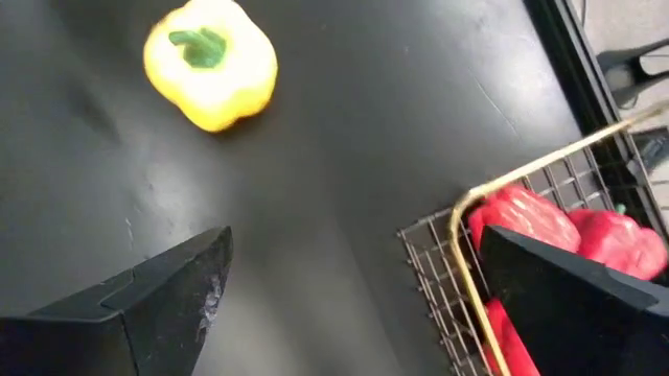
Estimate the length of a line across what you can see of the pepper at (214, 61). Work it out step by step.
Physical span ~ 7.1 cm
Endpoints: (170, 99), (256, 26)
Span in pixels = sqrt((256 - 170)**2 + (99 - 26)**2) = 113 px
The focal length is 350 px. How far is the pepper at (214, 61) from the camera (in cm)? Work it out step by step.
Depth = focal length * physical span / span in pixels = 350 * 7.1 / 113 = 22.0 cm
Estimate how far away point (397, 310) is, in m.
0.291
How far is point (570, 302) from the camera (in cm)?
7.6
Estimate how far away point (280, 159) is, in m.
0.278
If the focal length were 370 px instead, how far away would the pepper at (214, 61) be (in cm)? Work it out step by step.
Depth = focal length * physical span / span in pixels = 370 * 7.1 / 113 = 23.2 cm
